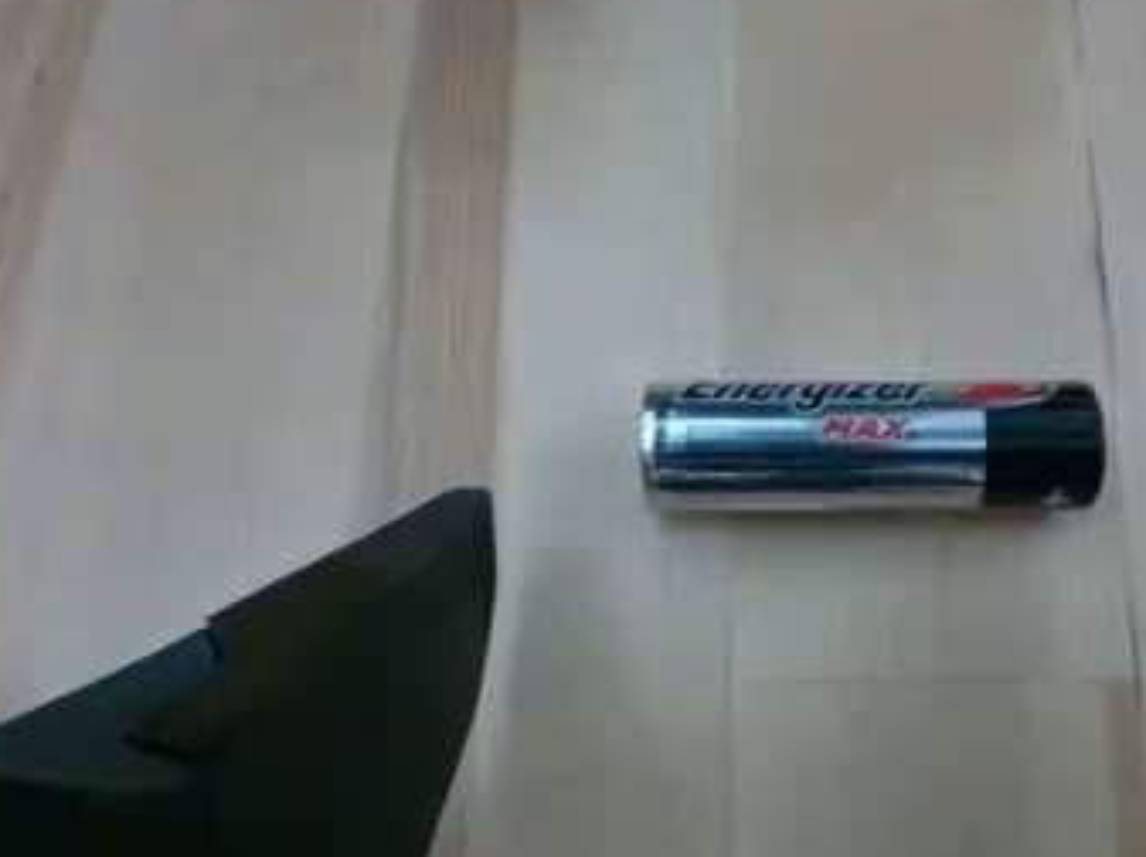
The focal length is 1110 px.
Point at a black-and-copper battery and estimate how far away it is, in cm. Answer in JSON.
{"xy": [749, 443], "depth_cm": 11.9}
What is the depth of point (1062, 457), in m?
0.117
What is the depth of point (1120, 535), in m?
0.128
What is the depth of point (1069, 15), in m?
0.152
